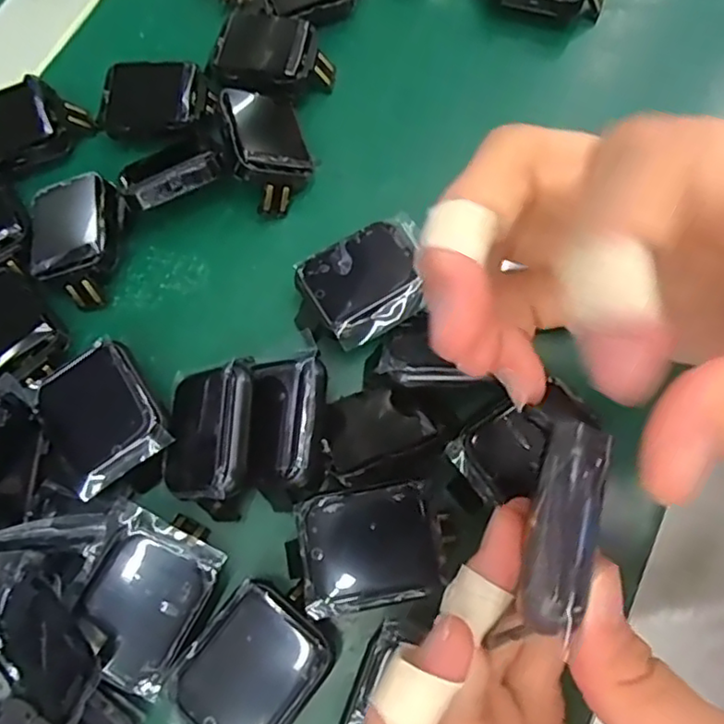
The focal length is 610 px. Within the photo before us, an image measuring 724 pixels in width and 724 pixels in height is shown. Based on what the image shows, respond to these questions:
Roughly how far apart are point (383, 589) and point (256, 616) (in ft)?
0.126

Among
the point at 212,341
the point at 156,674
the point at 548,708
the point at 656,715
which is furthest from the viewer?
the point at 212,341

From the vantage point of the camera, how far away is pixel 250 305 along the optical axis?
0.759 feet

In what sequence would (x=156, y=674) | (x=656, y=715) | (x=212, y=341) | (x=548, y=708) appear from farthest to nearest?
(x=212, y=341)
(x=156, y=674)
(x=548, y=708)
(x=656, y=715)

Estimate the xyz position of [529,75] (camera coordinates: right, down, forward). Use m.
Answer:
(0.073, -0.125, 0.266)

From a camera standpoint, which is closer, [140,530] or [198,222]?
[140,530]

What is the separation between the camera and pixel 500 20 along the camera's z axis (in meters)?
0.267

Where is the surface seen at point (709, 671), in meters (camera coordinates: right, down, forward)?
(0.176, 0.157, 0.310)

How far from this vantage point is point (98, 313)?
9.09 inches

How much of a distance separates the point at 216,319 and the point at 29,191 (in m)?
0.097

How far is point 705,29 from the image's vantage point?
0.858 feet

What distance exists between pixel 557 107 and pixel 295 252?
5.21 inches

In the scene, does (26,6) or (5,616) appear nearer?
(5,616)

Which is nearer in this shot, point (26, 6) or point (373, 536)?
point (373, 536)

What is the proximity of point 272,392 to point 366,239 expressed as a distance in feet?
0.209

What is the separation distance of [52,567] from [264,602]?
6.9 cm

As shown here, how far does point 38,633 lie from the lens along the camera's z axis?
0.614 ft

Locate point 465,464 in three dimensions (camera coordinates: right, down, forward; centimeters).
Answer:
(3.3, 3.3, 19.4)

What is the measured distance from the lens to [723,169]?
0.105 metres

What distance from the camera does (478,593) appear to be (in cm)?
13.6

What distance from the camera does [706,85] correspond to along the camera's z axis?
0.259m

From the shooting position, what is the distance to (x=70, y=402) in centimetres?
23.7

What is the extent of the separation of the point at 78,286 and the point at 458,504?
0.156 m
